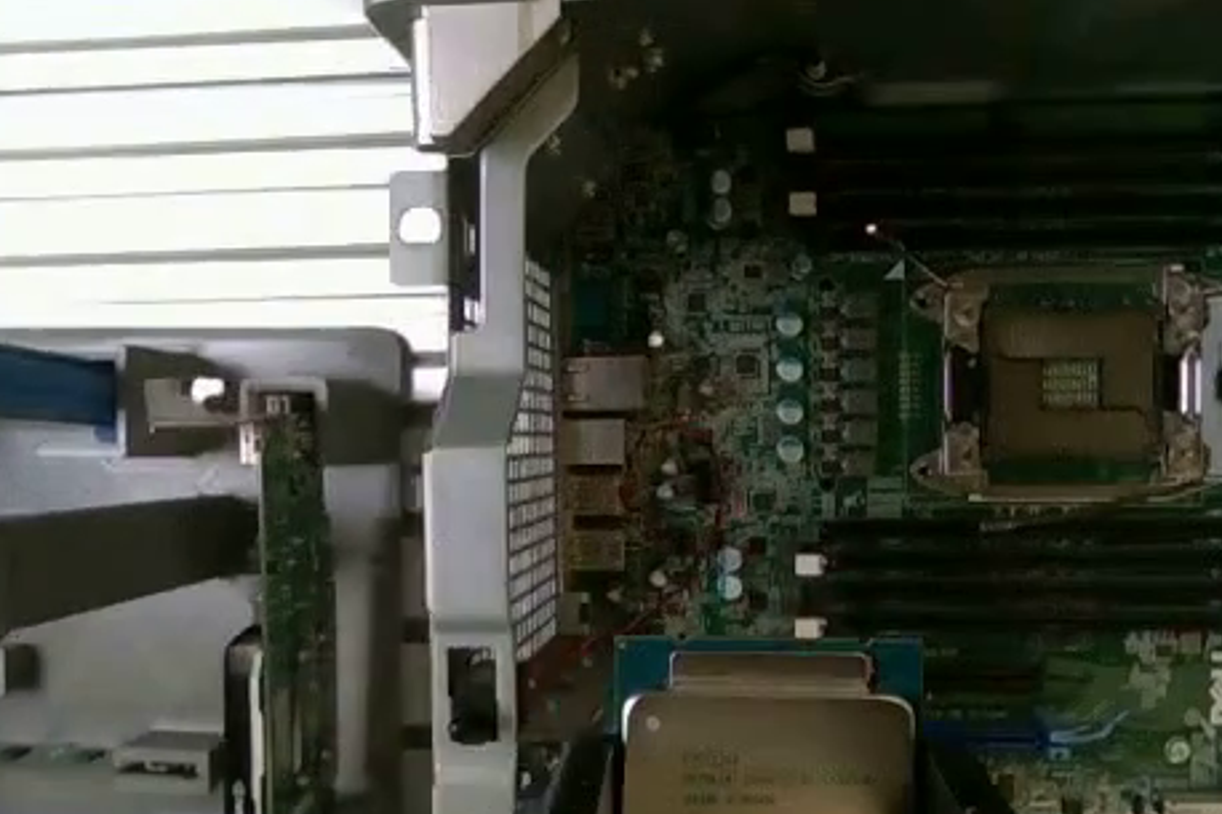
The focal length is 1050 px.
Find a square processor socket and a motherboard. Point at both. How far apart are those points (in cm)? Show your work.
Square processor socket: at (1071, 385), depth ≈ 34.4 cm
Motherboard: at (1124, 404), depth ≈ 34.2 cm
Gap across the image ≈ 1.8 cm
Depth gap = 34.4 - 34.2 = 0.2 cm
Straight-line distance = sqrt(gap across the image^2 + depth gap^2) = sqrt(1.8^2 + 0.2^2) = 1.8 cm
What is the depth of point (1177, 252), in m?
0.342
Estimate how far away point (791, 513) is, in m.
0.354
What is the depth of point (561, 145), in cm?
24.5
